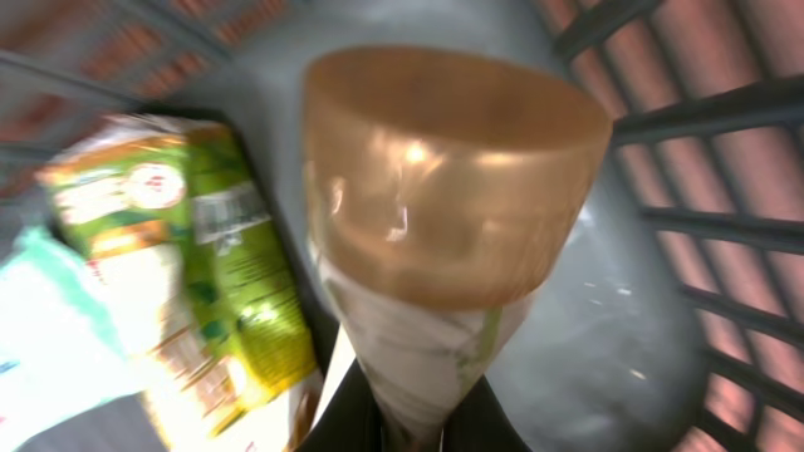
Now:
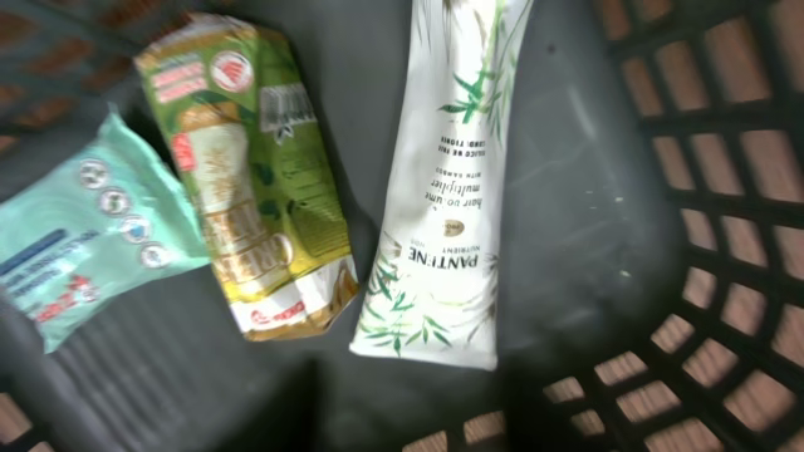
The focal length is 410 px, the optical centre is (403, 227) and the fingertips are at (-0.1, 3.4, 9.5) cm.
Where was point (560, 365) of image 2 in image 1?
out of view
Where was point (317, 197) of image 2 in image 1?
[272, 309]
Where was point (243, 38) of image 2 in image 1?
[165, 146]
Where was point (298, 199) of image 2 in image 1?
[249, 314]
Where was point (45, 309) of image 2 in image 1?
out of view
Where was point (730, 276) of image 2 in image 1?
[768, 400]
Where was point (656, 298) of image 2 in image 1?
[676, 404]
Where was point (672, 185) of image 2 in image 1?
[685, 281]
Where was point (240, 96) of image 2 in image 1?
[167, 211]
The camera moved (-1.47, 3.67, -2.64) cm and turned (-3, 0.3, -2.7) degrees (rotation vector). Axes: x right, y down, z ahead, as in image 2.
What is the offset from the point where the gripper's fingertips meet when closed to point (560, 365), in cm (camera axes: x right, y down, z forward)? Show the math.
Match in image 1: out of view, so can't triangulate
Depth by eye ≈ 21.8 cm
Right of the camera = (x − centre x) × depth ÷ focal length = (560 − 403) × 21.8 ÷ 410 = 8.3 cm
Down from the camera = (y − centre y) × depth ÷ focal length = (365 − 227) × 21.8 ÷ 410 = 7.3 cm
From the fingertips = (right, down, depth) − fingertips = (8.3, 7.3, 21.8) − (-0.1, 3.4, 9.5) = (8.4, 3.9, 12.3) cm
If I closed now, would that point be between the fingertips? no
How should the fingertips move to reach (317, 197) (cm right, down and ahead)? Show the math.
Match in image 1: (272, 309)
Lens distortion: small
With the camera's turn undone = (272, 309) rotated by (3, -0.3, 2.7) degrees = (268, 281)
Disparity in y = 281 − 197 = 84 px
Pixels from centre = 281 − 227 = 54 px
Depth = (focal length × move down − pixels from centre × move ahead) ÷ disparity = (410 × 3.67 − 54 × (-2.64)) ÷ 84 = (1504.7 − (-142.56)) ÷ 84 = 1647.26 ÷ 84 = 19.6 cm
Right of the camera = (x − centre x) × depth ÷ focal length = (317 − 403) × 19.6 ÷ 410 = -4.1 cm
Down from the camera = (y − centre y) × depth ÷ focal length = (197 − 227) × 19.6 ÷ 410 = -1.4 cm
From the fingertips = (right, down, depth) − fingertips = (-4.1, -1.4, 19.6) − (-0.1, 3.4, 9.5) = (-4.0, -4.8, 10.1) cm
If I closed now, would that point be between the fingertips? no
